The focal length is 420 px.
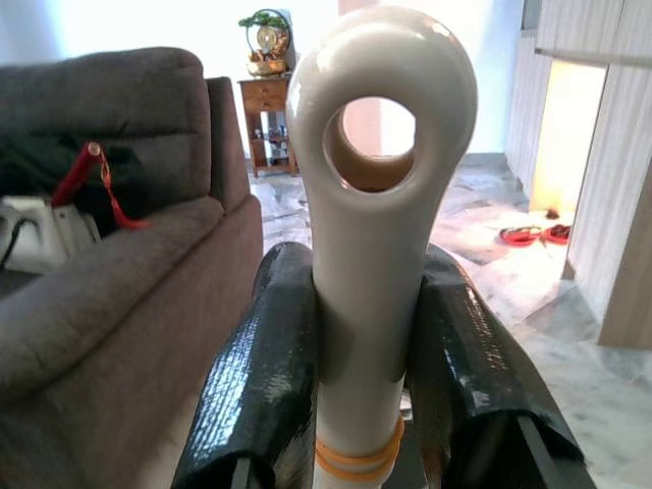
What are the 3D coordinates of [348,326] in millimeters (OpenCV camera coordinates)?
(4, 15, 76)

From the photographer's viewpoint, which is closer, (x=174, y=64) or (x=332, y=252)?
(x=332, y=252)

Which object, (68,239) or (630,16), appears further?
(630,16)

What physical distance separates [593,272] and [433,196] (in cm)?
149.1

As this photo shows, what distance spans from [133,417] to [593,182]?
1.459 metres

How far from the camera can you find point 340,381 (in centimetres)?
8.5

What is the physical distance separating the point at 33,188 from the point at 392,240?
43.75 inches

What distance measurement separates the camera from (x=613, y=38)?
4.167 feet

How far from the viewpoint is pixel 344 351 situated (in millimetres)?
80

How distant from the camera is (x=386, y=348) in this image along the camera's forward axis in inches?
3.18

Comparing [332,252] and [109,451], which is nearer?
[332,252]

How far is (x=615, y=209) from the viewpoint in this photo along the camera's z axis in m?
1.175

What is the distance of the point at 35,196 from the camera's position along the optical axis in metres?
0.936

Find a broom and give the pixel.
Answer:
(379, 153)

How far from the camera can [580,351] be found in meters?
1.218

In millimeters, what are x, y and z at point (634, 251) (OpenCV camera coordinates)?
(793, 18, 1075)

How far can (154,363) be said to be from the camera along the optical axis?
872 millimetres

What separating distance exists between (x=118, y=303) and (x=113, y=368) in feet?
0.416
